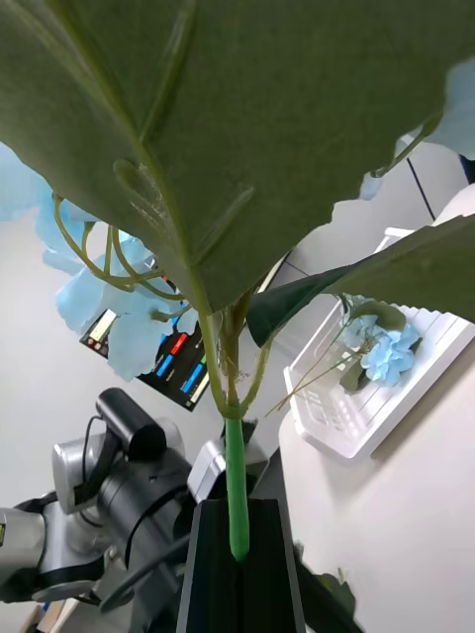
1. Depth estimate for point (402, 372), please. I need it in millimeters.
651 millimeters.
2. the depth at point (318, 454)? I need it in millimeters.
771 millimeters.
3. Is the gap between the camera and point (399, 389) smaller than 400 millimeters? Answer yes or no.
No.
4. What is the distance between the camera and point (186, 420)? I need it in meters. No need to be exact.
2.54 meters.
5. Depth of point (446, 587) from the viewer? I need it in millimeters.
397 millimeters.
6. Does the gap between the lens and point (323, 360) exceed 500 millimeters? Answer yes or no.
Yes.
